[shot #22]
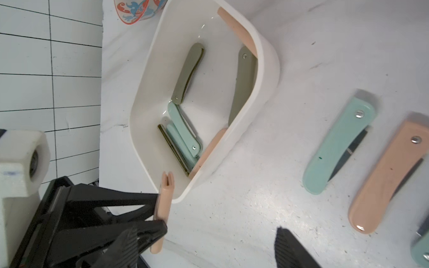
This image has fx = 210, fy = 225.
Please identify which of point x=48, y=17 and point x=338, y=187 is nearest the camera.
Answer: point x=338, y=187
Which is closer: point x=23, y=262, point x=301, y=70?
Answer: point x=23, y=262
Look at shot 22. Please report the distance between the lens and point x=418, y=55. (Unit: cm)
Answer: about 16.8 centimeters
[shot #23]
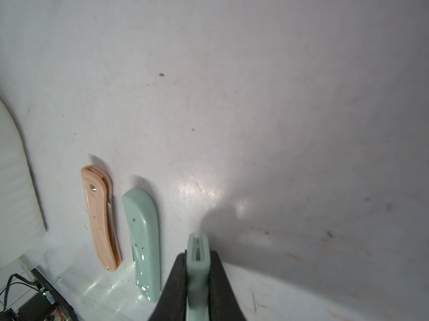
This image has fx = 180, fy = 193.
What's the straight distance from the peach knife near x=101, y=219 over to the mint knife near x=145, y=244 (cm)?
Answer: about 4.5 centimeters
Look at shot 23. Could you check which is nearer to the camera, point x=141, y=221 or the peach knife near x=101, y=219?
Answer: point x=141, y=221
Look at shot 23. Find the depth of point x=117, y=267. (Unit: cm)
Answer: about 15.6 centimeters
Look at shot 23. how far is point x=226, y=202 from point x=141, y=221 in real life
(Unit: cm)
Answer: about 5.6 centimeters
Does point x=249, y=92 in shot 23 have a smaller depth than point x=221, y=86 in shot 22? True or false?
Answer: true
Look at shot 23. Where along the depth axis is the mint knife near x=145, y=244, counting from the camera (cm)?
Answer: about 11.1 centimeters
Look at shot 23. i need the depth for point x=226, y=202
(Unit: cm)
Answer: about 8.3 centimeters
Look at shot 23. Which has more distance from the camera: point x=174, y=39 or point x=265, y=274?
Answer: point x=265, y=274
